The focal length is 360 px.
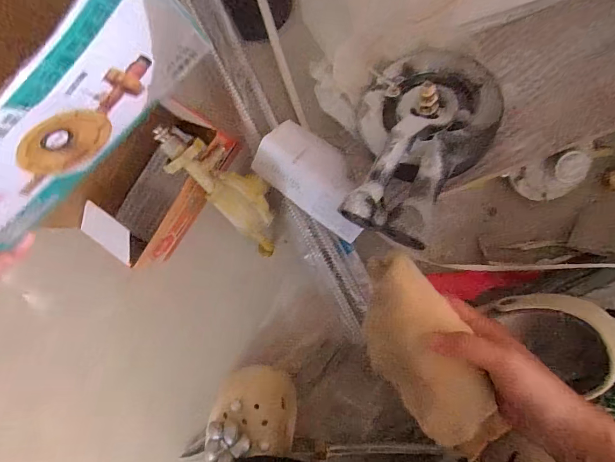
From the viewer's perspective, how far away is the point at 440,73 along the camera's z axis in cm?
35.6

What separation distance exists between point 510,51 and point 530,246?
0.690ft

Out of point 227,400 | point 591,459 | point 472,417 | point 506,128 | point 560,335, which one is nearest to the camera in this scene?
point 591,459

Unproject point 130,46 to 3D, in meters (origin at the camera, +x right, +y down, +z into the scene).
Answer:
(-0.081, -0.085, 0.171)

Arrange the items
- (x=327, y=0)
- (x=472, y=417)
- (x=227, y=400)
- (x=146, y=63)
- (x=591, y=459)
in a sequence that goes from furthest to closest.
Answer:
(x=227, y=400) > (x=327, y=0) > (x=472, y=417) > (x=591, y=459) > (x=146, y=63)

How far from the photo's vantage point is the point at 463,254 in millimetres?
414

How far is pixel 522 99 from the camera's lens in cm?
35.1

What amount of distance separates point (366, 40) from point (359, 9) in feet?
0.109

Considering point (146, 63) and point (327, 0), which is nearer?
point (146, 63)

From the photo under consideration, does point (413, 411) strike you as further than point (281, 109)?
No

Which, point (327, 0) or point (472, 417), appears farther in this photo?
point (327, 0)

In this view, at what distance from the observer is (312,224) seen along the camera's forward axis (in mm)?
418

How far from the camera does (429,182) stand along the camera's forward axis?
28.2 centimetres

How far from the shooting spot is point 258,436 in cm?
39.3

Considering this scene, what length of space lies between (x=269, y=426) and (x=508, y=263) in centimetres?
33.0

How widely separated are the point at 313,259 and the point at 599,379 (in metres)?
0.294

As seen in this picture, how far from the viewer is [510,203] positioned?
1.298ft

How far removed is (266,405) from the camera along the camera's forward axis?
405 millimetres

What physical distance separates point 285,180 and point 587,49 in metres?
0.331

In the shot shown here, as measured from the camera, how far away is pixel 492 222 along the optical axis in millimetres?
403

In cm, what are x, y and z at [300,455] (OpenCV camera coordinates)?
(-0.8, 28.6, 44.4)

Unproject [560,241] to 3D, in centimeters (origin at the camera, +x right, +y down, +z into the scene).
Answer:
(27.9, 1.2, 38.1)

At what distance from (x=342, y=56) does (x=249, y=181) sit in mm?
163
